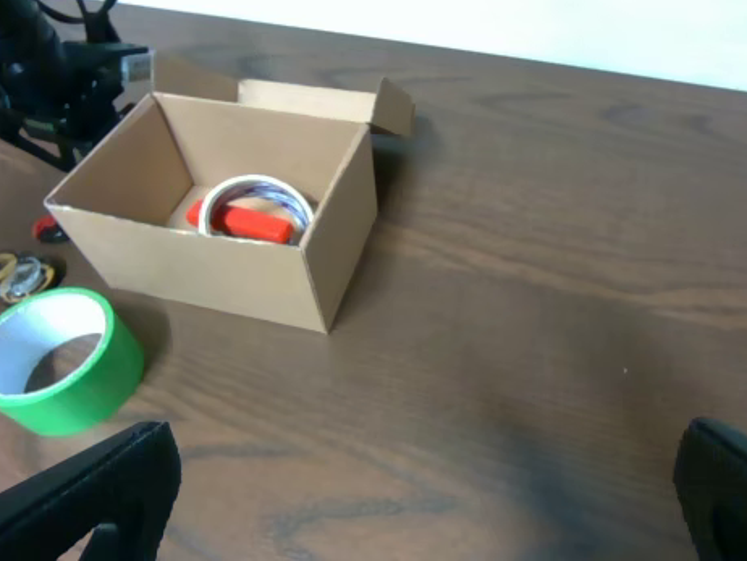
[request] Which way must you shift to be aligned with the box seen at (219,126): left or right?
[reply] Left
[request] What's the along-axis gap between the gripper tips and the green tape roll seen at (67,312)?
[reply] 25.5 cm
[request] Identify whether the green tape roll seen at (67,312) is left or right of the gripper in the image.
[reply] Left
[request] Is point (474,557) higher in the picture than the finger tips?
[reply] No
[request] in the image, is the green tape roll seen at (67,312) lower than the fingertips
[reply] No
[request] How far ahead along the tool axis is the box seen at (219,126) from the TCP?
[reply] 37.9 cm
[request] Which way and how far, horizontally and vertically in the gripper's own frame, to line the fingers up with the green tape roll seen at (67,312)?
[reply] Left: 25.9 cm, down: 11.5 cm
